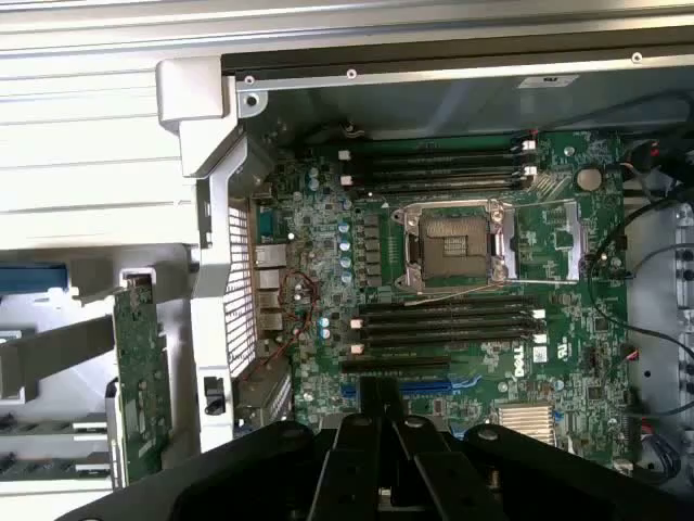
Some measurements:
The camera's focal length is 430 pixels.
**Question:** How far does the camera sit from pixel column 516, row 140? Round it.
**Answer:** 34 cm.

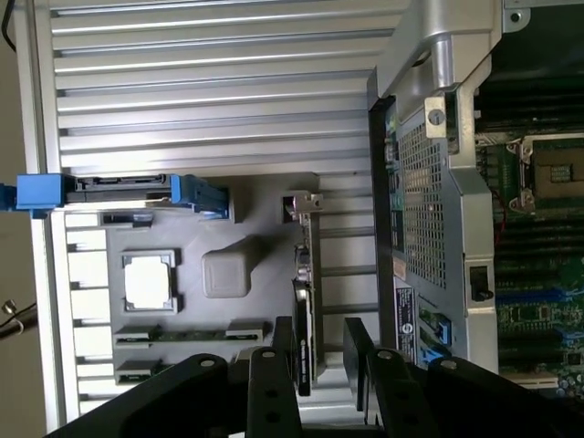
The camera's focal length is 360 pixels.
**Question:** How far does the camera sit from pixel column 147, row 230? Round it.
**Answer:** 36 cm.

